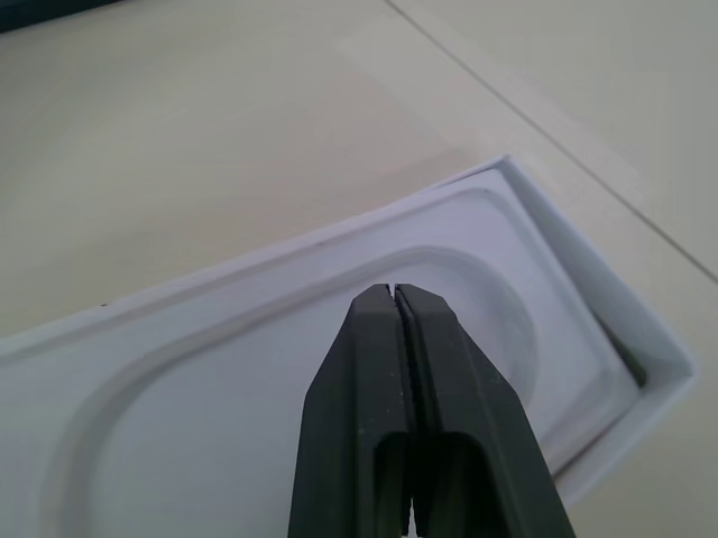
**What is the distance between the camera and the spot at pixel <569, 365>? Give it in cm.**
Somewhere near 12.7 cm.

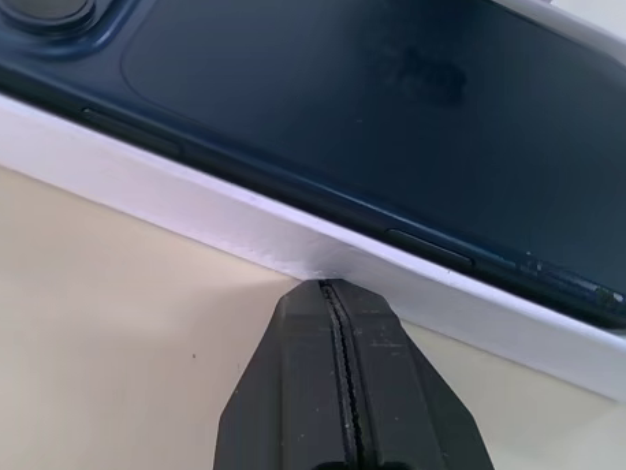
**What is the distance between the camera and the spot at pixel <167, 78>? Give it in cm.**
Somewhere near 8.6 cm.

